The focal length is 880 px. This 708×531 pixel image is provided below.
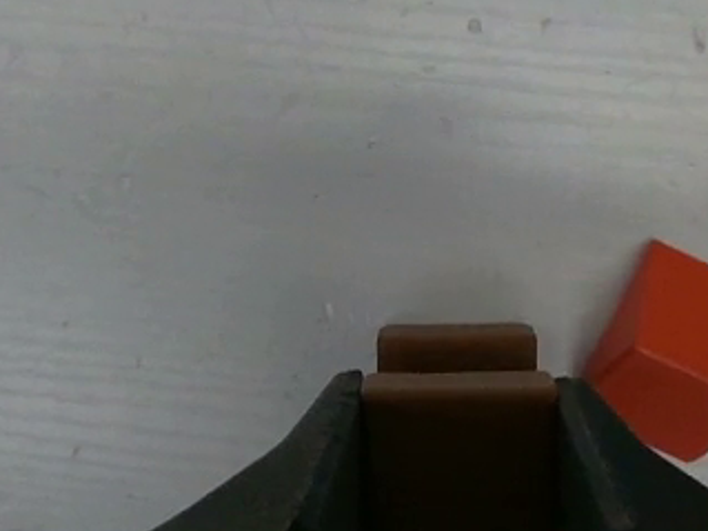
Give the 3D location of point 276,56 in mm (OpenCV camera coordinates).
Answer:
(-14, -39, 166)

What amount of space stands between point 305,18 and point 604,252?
72mm

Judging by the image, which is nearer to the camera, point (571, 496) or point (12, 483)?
point (571, 496)

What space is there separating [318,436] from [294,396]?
6.1 cm

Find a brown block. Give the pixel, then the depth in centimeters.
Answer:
[458,487], 12.9 centimeters

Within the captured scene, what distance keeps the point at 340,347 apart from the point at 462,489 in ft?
0.169

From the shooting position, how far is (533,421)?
0.126 m

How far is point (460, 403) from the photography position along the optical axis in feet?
0.415

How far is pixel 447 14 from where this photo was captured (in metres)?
0.162

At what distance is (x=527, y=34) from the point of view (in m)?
0.161

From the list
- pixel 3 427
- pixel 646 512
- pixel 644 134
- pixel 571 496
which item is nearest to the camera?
pixel 646 512

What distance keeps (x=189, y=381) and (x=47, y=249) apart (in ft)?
0.120

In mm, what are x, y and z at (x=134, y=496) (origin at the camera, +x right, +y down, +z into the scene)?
(-43, 46, 182)

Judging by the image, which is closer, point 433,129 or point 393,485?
point 393,485

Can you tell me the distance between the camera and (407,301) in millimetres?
171

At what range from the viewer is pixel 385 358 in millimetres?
143

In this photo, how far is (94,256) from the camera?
0.576 feet

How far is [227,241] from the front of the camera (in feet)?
0.566
